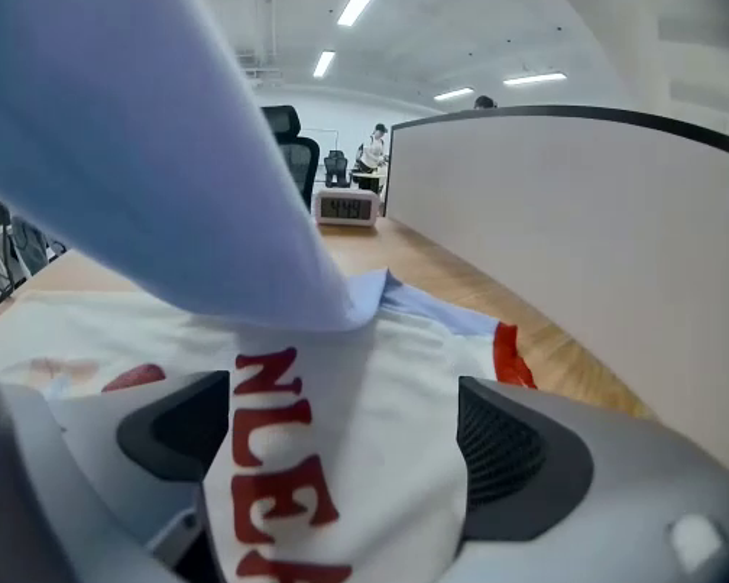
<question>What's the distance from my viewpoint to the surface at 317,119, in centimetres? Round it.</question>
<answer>approximately 417 cm</answer>
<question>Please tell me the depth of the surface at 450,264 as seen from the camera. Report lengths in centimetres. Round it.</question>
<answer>approximately 34 cm</answer>
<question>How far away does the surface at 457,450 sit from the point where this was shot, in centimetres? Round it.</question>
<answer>approximately 11 cm</answer>
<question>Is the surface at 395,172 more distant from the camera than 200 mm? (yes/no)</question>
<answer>yes</answer>
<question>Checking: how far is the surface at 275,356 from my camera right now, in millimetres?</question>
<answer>approximately 144 mm</answer>
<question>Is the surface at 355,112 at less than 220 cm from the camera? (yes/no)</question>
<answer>no</answer>
